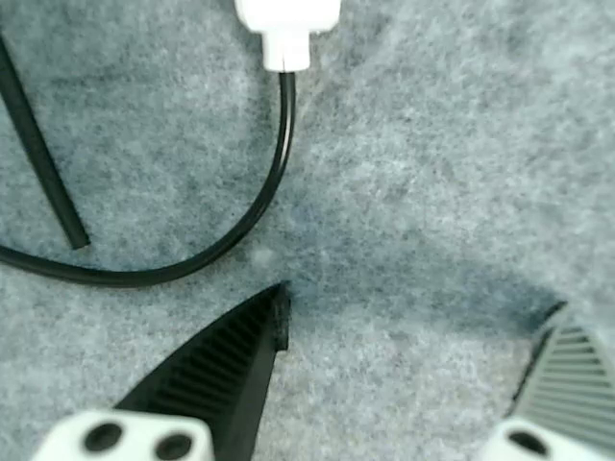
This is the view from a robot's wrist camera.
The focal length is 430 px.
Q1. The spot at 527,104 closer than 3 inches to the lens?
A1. No

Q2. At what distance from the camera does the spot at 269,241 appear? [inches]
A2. 5.3 inches

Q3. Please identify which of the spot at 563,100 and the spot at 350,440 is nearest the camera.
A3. The spot at 563,100

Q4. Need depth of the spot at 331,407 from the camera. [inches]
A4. 5.7 inches

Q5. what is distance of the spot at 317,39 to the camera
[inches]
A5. 4.6 inches

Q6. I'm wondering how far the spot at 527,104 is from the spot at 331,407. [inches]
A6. 4.3 inches

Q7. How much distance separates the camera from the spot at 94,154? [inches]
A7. 5.2 inches

